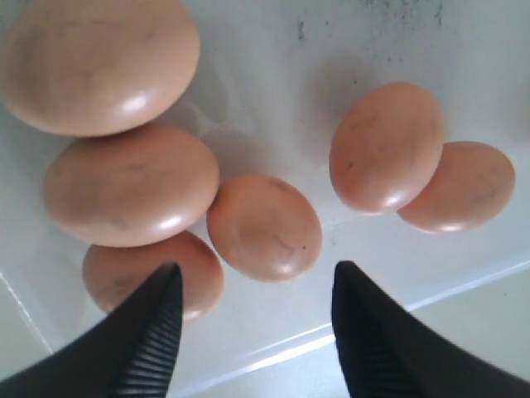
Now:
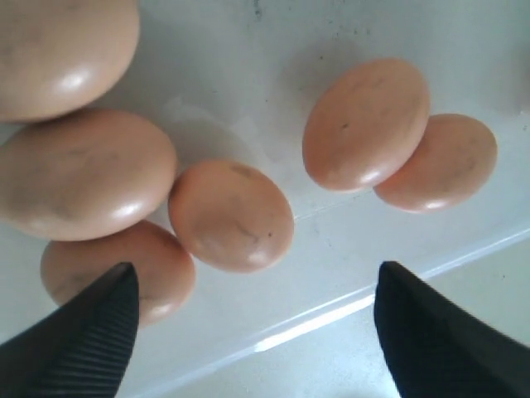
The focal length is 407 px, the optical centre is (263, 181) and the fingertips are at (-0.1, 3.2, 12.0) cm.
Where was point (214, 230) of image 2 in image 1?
[251, 241]
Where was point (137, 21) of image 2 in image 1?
[198, 49]
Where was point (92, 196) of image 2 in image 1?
[146, 208]
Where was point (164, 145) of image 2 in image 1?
[209, 161]
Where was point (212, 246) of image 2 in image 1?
[246, 256]
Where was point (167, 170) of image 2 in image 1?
[211, 184]
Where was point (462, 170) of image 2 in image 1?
[482, 197]
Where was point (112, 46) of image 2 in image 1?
[177, 72]
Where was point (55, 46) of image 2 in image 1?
[129, 71]
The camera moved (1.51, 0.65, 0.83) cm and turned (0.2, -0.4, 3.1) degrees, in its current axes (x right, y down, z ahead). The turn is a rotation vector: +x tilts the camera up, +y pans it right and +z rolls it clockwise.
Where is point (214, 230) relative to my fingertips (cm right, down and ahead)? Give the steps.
Same point in image 1: (251, 241)
Lens distortion: small
Without the rotation = (251, 241) rotated by (-0.2, 0.4, -3.1) degrees = (257, 243)
Parallax in x = 257 − 214 = 43 px
Pixels from centre = 257 − 263 = -6 px
Depth = (focal length × move right − pixels from centre × move ahead) / parallax = (407 × 1.51 − (-6) × 0.83) / 43 = (614.57 − (-4.98)) / 43 = 619.55 / 43 = 14.4 cm
Right of the camera = (x − centre x) × depth / focal length = (214 − 263) × 14.4 / 407 = -1.7 cm
Down from the camera = (y − centre y) × depth / focal length = (230 − 181) × 14.4 / 407 = 1.7 cm
From the fingertips = (right, down, depth) − fingertips = (-1.7, 1.7, 14.4) − (-0.1, 3.2, 12.0) = (-1.6, -1.5, 2.4) cm
Would the fingertips close on that exact spot? no
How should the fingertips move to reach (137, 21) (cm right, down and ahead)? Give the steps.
Same point in image 1: (198, 49)
Lens distortion: small
Without the rotation = (198, 49) rotated by (-0.2, 0.4, -3.1) degrees = (194, 54)
Parallax in x = 194 − 137 = 57 px
Pixels from centre = 194 − 263 = -69 px
Depth = (focal length × move right − pixels from centre × move ahead) / parallax = (407 × 1.51 − (-69) × 0.83) / 57 = (614.57 − (-57.27)) / 57 = 671.84 / 57 = 11.8 cm
Right of the camera = (x − centre x) × depth / focal length = (137 − 263) × 11.8 / 407 = -3.7 cm
Down from the camera = (y − centre y) × depth / focal length = (21 − 181) × 11.8 / 407 = -4.6 cm
From the fingertips = (right, down, depth) − fingertips = (-3.7, -4.6, 11.8) − (-0.1, 3.2, 12.0) = (-3.6, -7.8, -0.2) cm
Would the fingertips close on that exact spot? no
